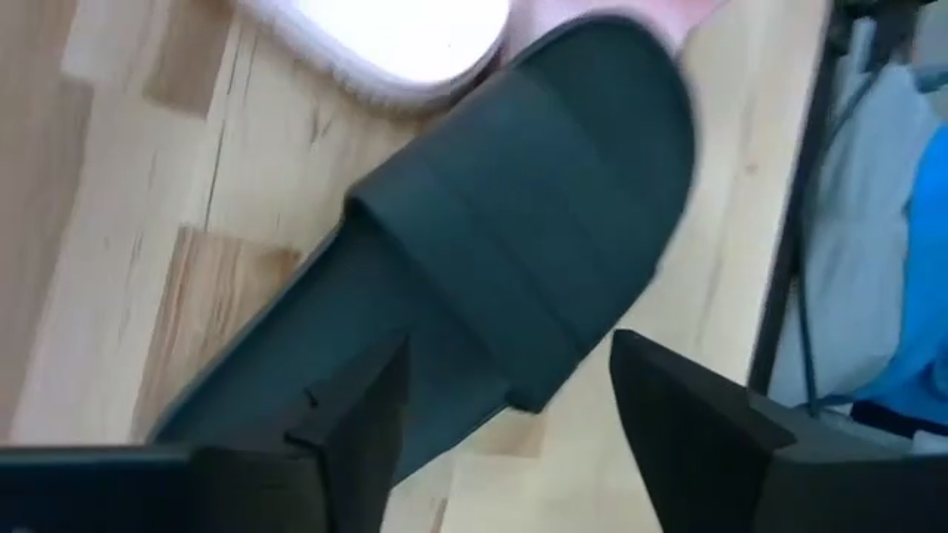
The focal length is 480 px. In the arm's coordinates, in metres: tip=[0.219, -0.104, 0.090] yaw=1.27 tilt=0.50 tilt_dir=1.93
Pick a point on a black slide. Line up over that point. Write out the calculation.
Black slide: at (489, 256)
Going straight down, the gripper lands at: (428, 313)
Error right in the image ≈ 0.019 m
Error up in the image ≈ 0.020 m
Image right, in the arm's axes = (cos(yaw), sin(yaw)) = (cos(1.27), sin(1.27)) = (0.296, 0.955)
Image up, in the arm's axes = (-sin(yaw), cos(yaw)) = (-0.955, 0.296)
Move = error right * image right + error up * image up = 0.019 * (0.296, 0.955) + 0.020 * (-0.955, 0.296) = (-0.013, 0.024) m
Goal = tip + move = (0.219, -0.104) + (-0.013, 0.024) = (0.206, -0.080) m
Length of the move = sqrt((-0.013)^2 + 0.024^2) = 0.027 m
Lined up already (within 0.02 m)? 0.027 >= 0.02, so no
